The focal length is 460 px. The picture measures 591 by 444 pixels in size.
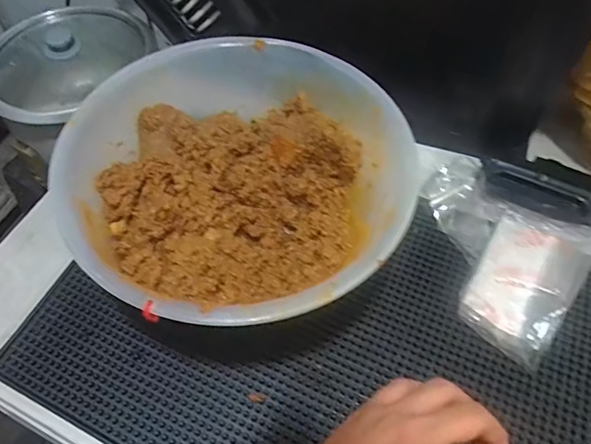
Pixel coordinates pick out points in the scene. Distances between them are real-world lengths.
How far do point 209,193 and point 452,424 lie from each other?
232 mm

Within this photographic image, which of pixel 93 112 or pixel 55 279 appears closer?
pixel 93 112

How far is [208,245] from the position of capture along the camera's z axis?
1.101ft

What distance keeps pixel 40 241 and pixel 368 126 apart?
29.1 cm

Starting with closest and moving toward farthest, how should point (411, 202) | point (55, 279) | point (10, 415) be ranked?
point (411, 202)
point (10, 415)
point (55, 279)

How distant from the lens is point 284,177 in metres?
0.384

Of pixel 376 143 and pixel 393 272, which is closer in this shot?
pixel 376 143

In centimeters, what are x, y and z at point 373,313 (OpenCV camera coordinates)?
(6.1, 7.2, 37.0)

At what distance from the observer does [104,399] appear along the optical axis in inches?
12.80

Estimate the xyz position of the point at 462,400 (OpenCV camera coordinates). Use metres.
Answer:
(0.103, 0.111, 0.294)

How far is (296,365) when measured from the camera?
1.123 feet

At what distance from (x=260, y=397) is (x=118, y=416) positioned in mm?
102

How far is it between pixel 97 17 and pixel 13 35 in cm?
14.9

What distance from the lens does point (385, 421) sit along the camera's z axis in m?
0.274

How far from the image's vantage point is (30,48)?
701 mm

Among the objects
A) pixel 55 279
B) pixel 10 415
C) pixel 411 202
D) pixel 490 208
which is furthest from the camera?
pixel 490 208

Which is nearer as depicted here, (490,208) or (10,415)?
(10,415)

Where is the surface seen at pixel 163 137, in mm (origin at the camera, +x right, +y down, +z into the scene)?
(-108, -69, 367)

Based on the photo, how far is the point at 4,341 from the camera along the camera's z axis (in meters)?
0.339

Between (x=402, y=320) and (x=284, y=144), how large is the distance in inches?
6.76

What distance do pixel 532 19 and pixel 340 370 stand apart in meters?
0.361

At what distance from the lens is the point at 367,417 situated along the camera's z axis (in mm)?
283

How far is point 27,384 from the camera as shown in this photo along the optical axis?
1.072 feet
